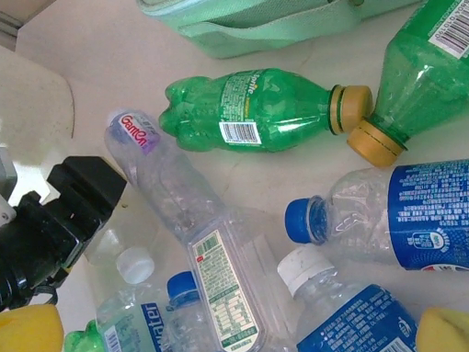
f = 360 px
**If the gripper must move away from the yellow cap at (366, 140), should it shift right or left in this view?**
left

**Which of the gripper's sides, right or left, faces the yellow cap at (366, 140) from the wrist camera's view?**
right

